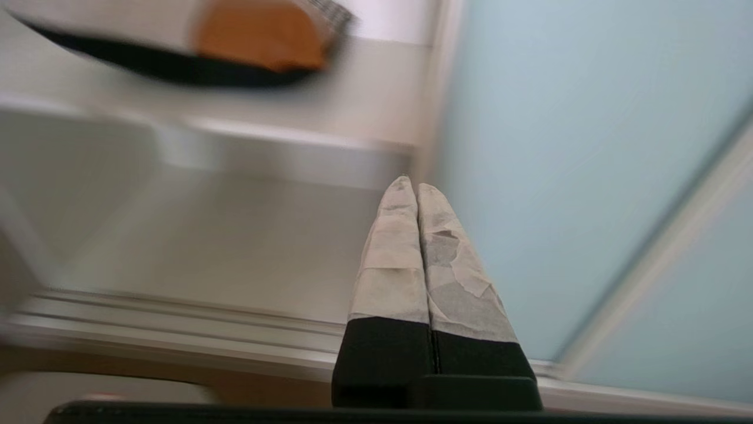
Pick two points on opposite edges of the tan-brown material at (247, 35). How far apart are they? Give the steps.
Real span ≈ 16.8 cm
Opposite edges: (196, 35), (325, 35)
Span in the image = 325 - 196 = 129 px
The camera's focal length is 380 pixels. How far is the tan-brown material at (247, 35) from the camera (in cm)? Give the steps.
Depth = focal length * real span / span in the image = 380 * 16.8 / 129 = 49.5 cm
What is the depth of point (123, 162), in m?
0.90
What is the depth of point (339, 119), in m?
0.54
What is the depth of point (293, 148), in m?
1.01
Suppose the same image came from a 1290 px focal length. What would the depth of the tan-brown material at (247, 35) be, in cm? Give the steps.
Depth = focal length * real span / span in the image = 1290 * 16.8 / 129 = 168.0 cm
